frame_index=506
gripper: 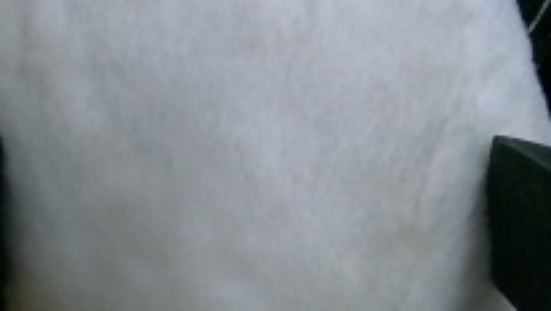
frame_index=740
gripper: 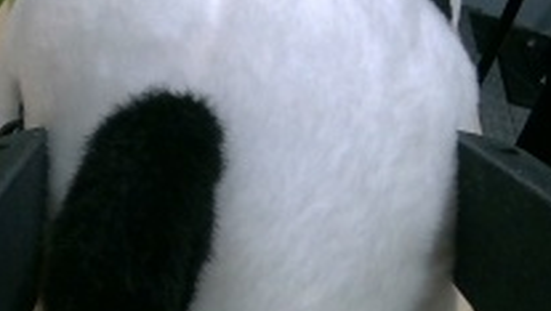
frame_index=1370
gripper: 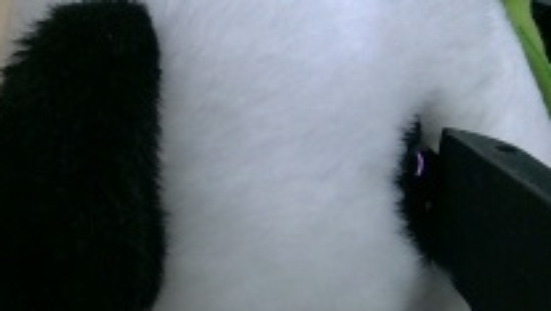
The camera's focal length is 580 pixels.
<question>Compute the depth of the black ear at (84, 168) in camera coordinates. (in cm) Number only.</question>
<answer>7.1</answer>
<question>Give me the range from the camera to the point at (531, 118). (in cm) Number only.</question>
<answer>10.6</answer>
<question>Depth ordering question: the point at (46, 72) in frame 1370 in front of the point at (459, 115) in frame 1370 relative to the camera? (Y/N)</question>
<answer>Y</answer>
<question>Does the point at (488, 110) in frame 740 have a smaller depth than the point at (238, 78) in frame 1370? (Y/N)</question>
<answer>N</answer>
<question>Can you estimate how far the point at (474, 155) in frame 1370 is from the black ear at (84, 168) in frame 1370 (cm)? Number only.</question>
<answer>5.4</answer>
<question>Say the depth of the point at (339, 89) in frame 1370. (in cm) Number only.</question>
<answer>8.4</answer>
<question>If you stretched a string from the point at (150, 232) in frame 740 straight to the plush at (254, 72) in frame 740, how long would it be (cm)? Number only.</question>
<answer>2.7</answer>
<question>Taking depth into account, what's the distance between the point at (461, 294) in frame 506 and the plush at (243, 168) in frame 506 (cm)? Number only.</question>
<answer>3.8</answer>
